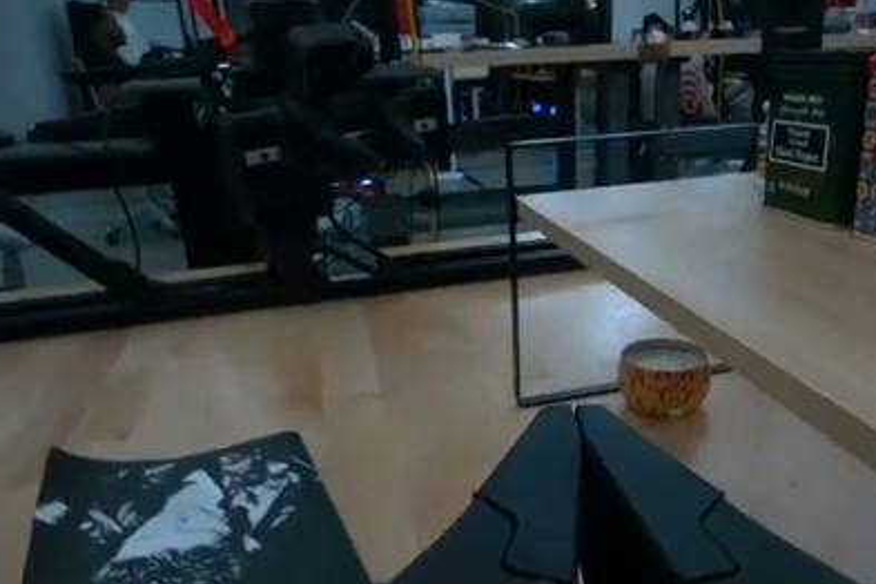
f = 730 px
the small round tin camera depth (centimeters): 47.3
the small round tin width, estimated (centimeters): 5.8
